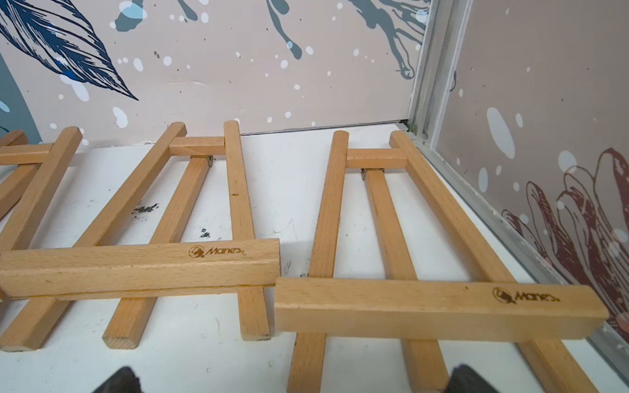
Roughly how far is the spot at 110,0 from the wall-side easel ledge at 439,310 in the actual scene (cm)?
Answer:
46.5
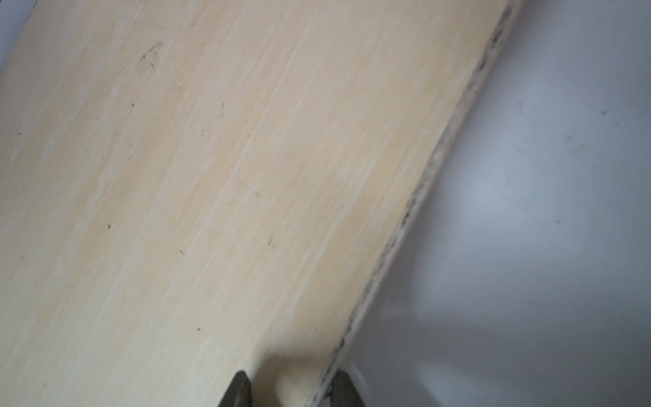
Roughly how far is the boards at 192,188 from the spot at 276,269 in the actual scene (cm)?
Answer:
5.0
